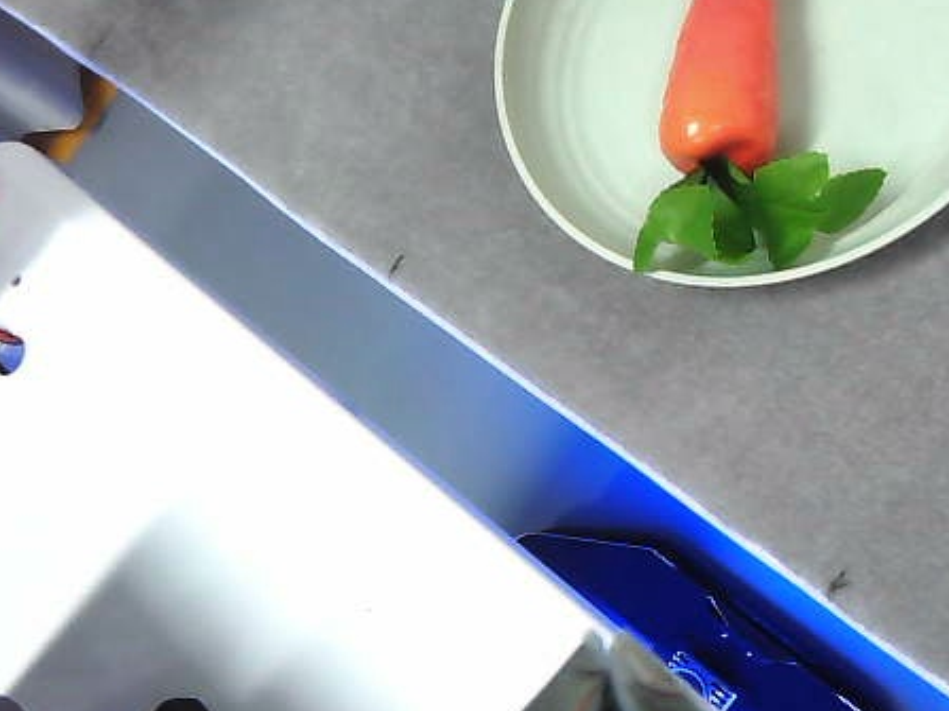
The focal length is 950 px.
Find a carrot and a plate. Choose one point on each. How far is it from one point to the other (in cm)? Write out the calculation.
Carrot: at (722, 79), depth ≈ 31.8 cm
Plate: at (911, 68), depth ≈ 33.8 cm
Offset across the image ≈ 7.0 cm
Depth offset = 33.8 - 31.8 = 2.0 cm
Total distance = √(offset across the image² + depth offset²) = √(7.0² + 2.0²) = 7.3 cm
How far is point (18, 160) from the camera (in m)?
0.48
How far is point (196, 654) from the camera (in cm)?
39.2
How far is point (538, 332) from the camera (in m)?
0.37
